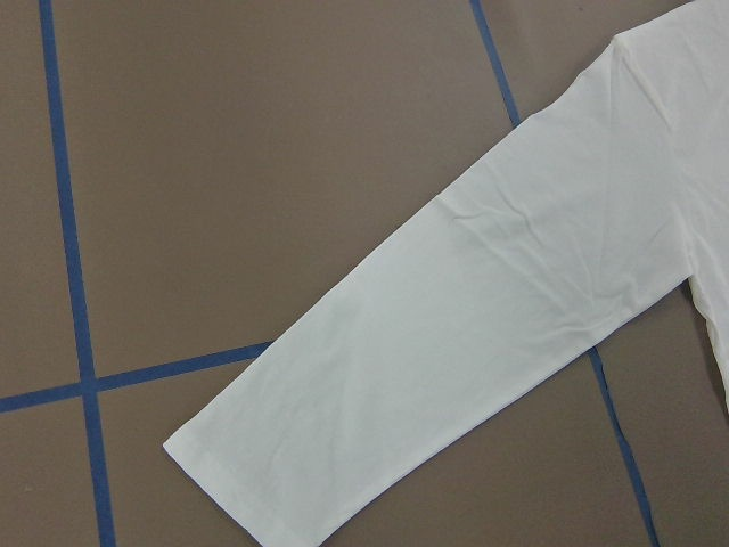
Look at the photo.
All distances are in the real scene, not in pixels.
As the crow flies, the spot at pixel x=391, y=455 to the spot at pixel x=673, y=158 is 403 millimeters.
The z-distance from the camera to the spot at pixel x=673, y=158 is 528 millimeters.
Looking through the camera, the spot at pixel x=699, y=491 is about 441 millimeters away.
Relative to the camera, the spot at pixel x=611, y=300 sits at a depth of 473 millimeters.
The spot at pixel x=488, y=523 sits 406 millimeters from the camera.
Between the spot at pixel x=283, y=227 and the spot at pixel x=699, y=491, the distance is 413 millimeters.
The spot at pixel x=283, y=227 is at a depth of 441 millimeters.
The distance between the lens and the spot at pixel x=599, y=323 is 466 millimeters.
